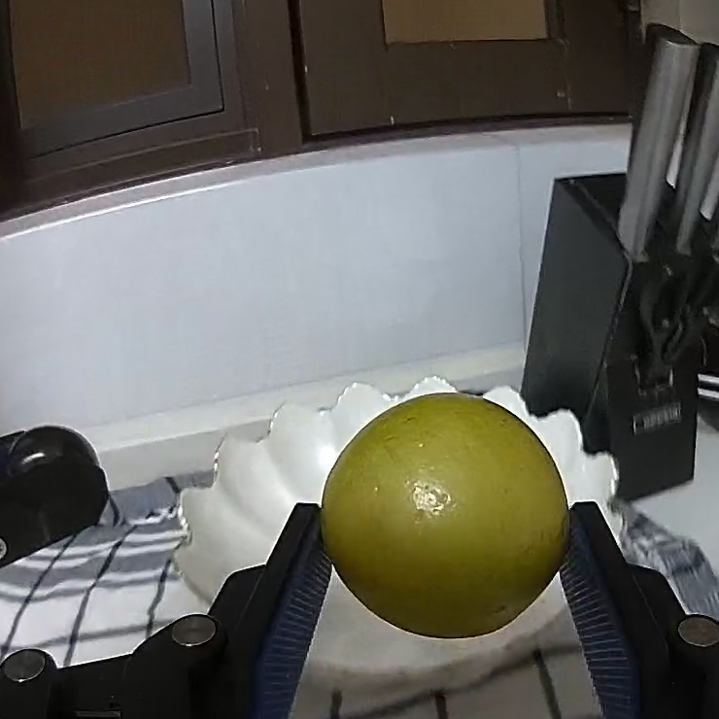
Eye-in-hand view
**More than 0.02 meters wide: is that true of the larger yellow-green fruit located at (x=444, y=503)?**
yes

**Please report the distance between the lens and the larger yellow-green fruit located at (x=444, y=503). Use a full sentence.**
The distance between the lens and the larger yellow-green fruit located at (x=444, y=503) is 0.098 meters.

